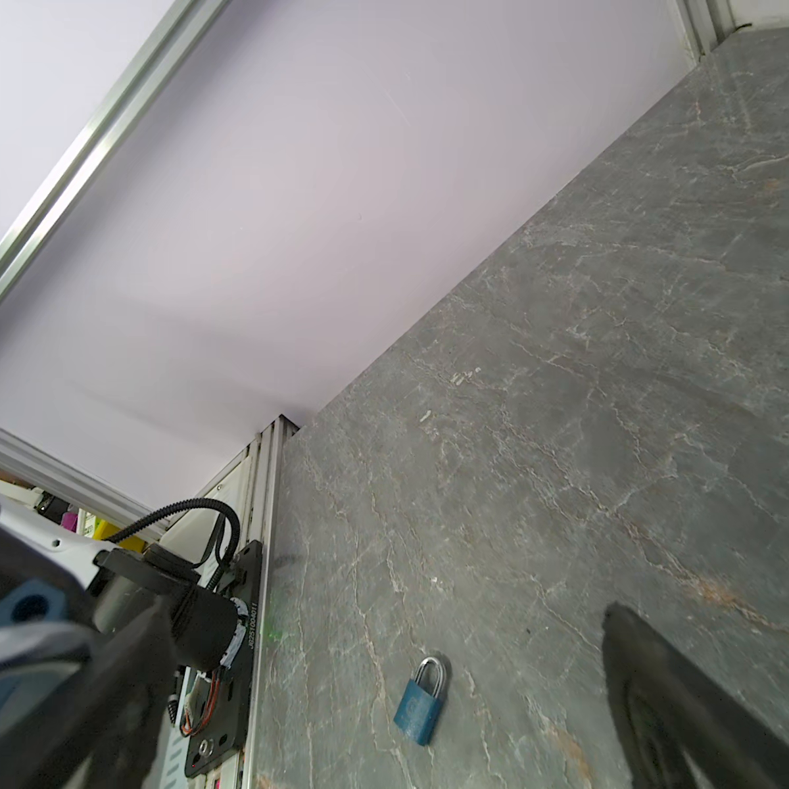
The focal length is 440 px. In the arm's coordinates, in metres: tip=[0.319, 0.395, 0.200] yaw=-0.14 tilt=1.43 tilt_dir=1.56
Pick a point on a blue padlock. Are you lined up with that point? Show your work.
Blue padlock: at (416, 716)
Going straight down, the gripper lands: below the image
Offset right in the image ≈ -0.127 m
Offset up in the image ≈ 0.052 m
Image right, in the arm's axes = (cos(yaw), sin(yaw)) = (cos(-0.14), sin(-0.14)) = (0.990, -0.140)
Image up, in the arm's axes = (-sin(yaw), cos(yaw)) = (0.140, 0.990)
Move = offset right · image right + offset up · image up = -0.127 · (0.990, -0.140) + 0.052 · (0.140, 0.990) = (-0.118, 0.069) m
Target = tip + move = (0.319, 0.395) + (-0.118, 0.069) = (0.201, 0.464) m
Distance to move = √((-0.118)² + 0.069²) = 0.137 m
Lined up (within 0.02 m)? 0.137 ≥ 0.02, so no
